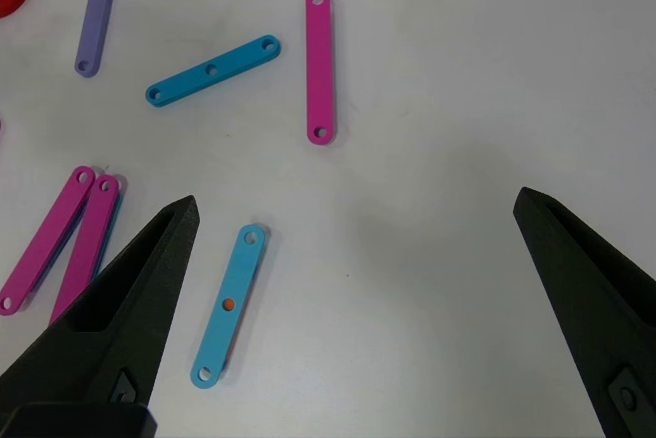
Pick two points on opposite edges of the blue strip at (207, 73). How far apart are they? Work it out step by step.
True size: about 11.8 cm
Endpoints: (147, 100), (278, 43)
Size in the image = sqrt((278 - 147)^2 + (100 - 43)^2) = 143 px
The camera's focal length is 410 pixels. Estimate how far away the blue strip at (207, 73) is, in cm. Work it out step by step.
Distance from the camera = focal length * true size / size in the image = 410 * 11.8 / 143 = 33.8 cm
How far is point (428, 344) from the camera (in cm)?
28.6
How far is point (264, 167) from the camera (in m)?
0.323
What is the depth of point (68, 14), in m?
0.370
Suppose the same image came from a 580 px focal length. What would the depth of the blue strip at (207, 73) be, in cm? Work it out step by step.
Distance from the camera = focal length * true size / size in the image = 580 * 11.8 / 143 = 47.9 cm
